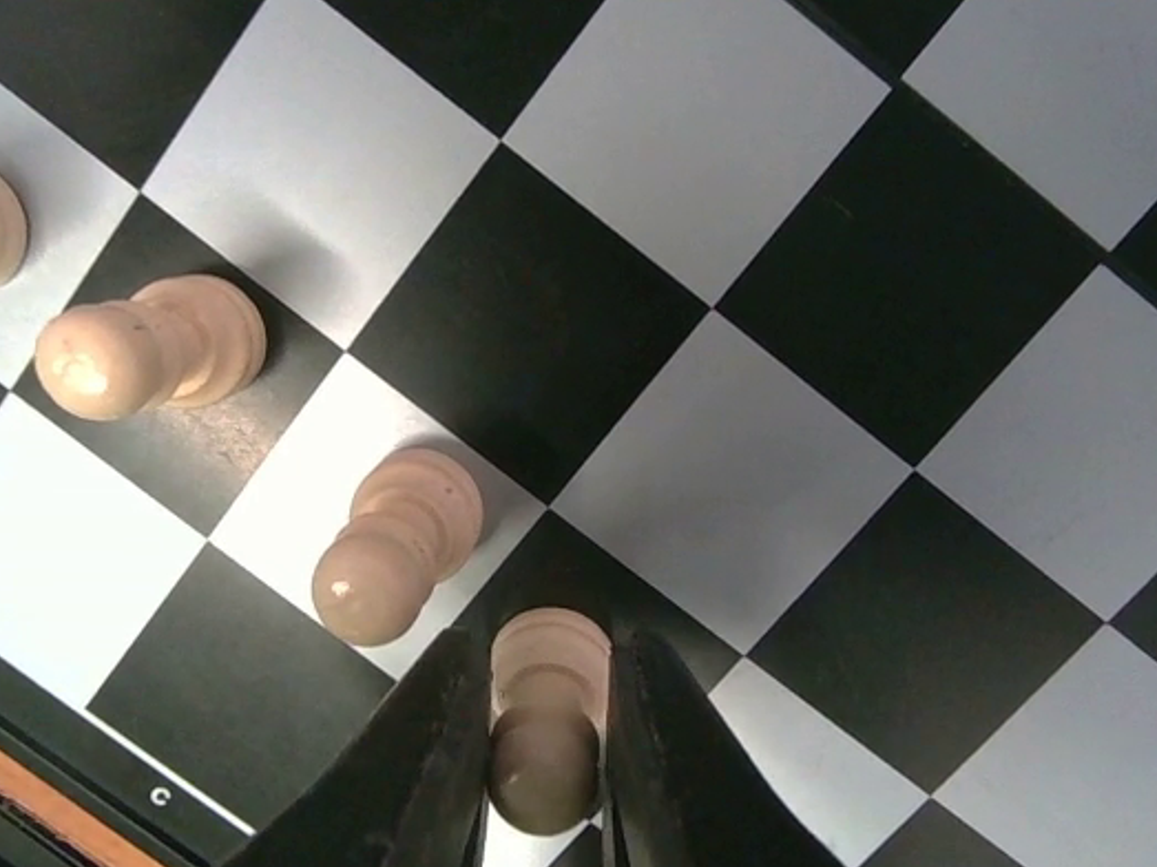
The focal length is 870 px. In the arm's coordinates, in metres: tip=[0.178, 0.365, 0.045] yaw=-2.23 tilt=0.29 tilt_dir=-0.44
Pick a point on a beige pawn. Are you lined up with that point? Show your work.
Beige pawn: at (549, 717)
Spot straight below the gripper: (559, 679)
Offset right in the image ≈ -0.001 m
Offset up in the image ≈ 0.001 m
Image right, in the arm's axes = (cos(yaw), sin(yaw)) = (cos(-2.23), sin(-2.23)) = (-0.612, -0.790)
Image up, in the arm's axes = (-sin(yaw), cos(yaw)) = (0.790, -0.612)
Move = offset right × image right + offset up × image up = -0.001 × (-0.612, -0.790) + 0.001 × (0.790, -0.612) = (0.001, 0.000) m
Goal = tip + move = (0.178, 0.365) + (0.001, 0.000) = (0.179, 0.365) m
Length of the move = √(0.001² + 0.000²) = 0.001 m
Lined up (within 0.02 m)? 0.001 < 0.02, so yes
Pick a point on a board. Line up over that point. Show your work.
Board: at (726, 109)
Spot straight below the gripper: (559, 679)
Offset right in the image ≈ 0.017 m
Offset up in the image ≈ 0.063 m
Image right, in the arm's axes = (cos(yaw), sin(yaw)) = (cos(-2.23), sin(-2.23)) = (-0.612, -0.790)
Image up, in the arm's axes = (-sin(yaw), cos(yaw)) = (0.790, -0.612)
Move = offset right × image right + offset up × image up = 0.017 × (-0.612, -0.790) + 0.063 × (0.790, -0.612) = (0.039, -0.052) m
Goal = tip + move = (0.178, 0.365) + (0.039, -0.052) = (0.217, 0.313) m
Length of the move = √(0.039² + (-0.052)²) = 0.065 m
Lined up before the move (within 0.02 m)? 0.065 ≥ 0.02, so no
